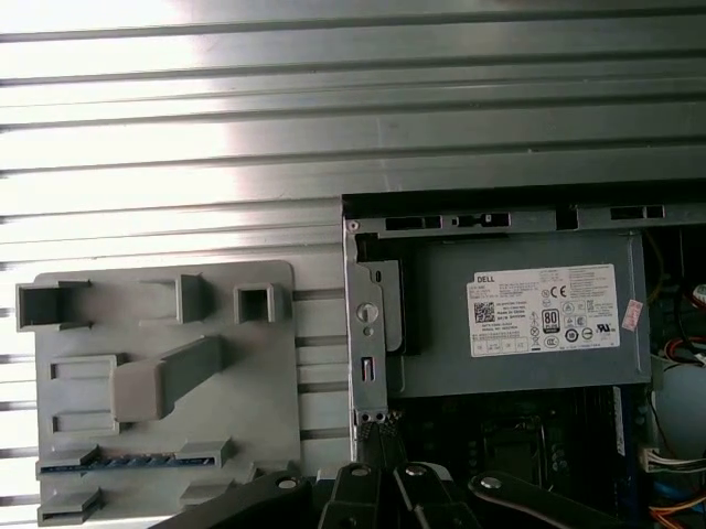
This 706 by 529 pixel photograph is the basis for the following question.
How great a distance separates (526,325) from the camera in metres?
0.22

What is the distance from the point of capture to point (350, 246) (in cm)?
21.0

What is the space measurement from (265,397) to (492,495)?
0.968ft

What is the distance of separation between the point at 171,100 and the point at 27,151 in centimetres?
13.3

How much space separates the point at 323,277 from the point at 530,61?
265 millimetres

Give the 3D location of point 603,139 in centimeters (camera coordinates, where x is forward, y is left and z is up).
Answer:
(38.5, -22.4, 11.7)

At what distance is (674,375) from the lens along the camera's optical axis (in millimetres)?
375

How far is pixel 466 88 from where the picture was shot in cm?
38.4

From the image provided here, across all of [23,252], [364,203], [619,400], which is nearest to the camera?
[364,203]

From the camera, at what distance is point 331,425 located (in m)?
0.37

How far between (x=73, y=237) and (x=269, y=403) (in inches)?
8.75

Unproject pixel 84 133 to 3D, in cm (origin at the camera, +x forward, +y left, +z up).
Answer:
(37.7, 23.3, 11.9)

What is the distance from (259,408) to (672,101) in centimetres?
45.2

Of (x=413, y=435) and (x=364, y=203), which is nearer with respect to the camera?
(x=364, y=203)

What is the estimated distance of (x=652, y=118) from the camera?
386 millimetres

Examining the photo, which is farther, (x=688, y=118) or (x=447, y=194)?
(x=688, y=118)

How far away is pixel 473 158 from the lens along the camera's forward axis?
1.255ft

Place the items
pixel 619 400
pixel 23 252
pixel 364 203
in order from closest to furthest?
pixel 364 203, pixel 619 400, pixel 23 252

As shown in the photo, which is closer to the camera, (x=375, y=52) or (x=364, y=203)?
(x=364, y=203)

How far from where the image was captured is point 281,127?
0.38m

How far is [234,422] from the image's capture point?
14.38 inches

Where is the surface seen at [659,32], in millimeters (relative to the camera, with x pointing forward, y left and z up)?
(389, -276, 214)

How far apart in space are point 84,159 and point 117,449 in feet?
0.82
